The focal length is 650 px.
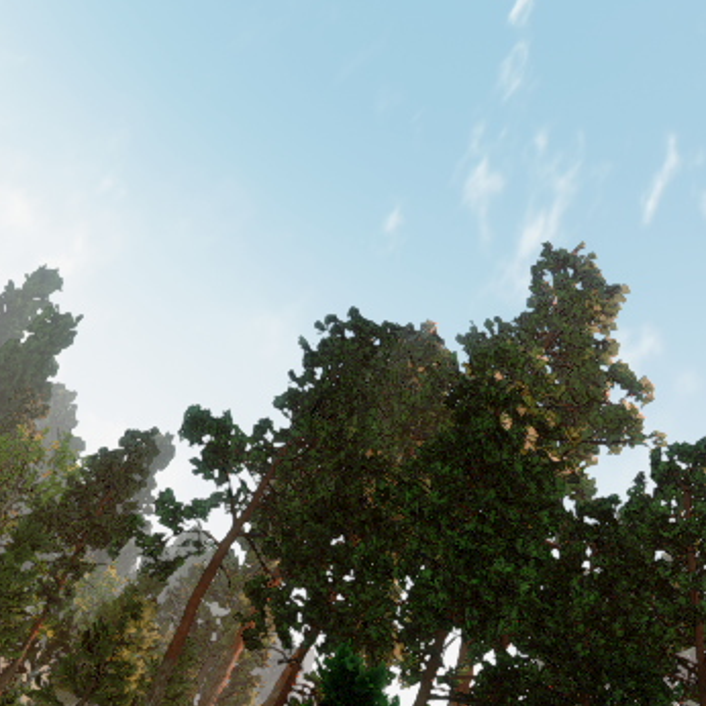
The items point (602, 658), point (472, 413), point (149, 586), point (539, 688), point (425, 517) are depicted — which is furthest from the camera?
point (149, 586)

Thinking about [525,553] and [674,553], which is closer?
[525,553]

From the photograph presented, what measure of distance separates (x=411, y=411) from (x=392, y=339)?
1501 cm

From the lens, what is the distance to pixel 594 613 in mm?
32112

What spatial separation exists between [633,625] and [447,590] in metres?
9.45

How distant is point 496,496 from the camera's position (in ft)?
112

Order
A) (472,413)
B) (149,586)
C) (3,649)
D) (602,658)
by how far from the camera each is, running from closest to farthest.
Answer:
1. (602,658)
2. (472,413)
3. (3,649)
4. (149,586)

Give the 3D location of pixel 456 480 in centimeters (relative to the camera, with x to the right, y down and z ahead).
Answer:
(532, 681, 3600)

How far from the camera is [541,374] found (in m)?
50.7

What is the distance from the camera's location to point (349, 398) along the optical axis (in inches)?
1834

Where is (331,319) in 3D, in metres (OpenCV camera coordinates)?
(-1.83, -2.54, 49.87)

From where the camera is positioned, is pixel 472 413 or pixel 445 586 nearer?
pixel 445 586

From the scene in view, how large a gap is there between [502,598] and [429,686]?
5.90 meters

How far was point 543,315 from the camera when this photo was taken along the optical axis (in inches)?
2470

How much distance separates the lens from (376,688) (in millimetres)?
12086

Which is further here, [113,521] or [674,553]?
[113,521]

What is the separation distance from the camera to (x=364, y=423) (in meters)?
45.2

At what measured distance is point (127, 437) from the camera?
57.6m

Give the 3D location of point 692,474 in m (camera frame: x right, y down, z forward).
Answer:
(19.98, 7.20, 41.51)

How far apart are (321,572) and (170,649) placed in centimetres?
1007

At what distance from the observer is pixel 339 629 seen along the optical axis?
33407 mm

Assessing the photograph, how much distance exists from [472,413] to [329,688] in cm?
2679

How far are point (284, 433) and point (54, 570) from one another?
21.0 meters
